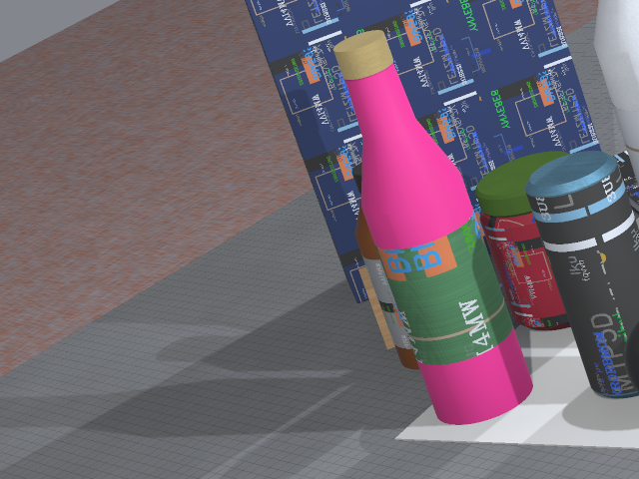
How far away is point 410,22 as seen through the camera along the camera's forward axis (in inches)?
61.09

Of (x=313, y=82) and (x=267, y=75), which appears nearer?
(x=313, y=82)

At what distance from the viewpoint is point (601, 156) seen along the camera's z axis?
1.305 metres

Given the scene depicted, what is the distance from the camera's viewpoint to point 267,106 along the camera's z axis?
4.984 m

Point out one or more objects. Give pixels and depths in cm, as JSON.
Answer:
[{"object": "bottle", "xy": [431, 247], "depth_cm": 132.9}]

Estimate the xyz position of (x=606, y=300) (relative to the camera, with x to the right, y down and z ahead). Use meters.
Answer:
(0.159, 0.034, 1.303)

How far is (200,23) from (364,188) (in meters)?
4.583

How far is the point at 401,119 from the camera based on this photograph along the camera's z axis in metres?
1.321

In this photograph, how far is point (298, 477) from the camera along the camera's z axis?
4.537 feet

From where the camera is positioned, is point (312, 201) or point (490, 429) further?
point (312, 201)

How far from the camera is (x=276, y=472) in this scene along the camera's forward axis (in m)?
1.400

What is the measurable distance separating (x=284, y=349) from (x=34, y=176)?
357.9cm

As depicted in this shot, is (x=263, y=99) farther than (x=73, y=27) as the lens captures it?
No

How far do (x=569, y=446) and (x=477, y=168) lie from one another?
13.06 inches

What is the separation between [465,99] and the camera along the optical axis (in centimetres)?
157.2

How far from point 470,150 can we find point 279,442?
10.47 inches

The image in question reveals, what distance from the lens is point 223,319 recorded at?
1.667 meters

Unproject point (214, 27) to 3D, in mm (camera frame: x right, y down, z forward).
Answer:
(-259, -521, 5793)
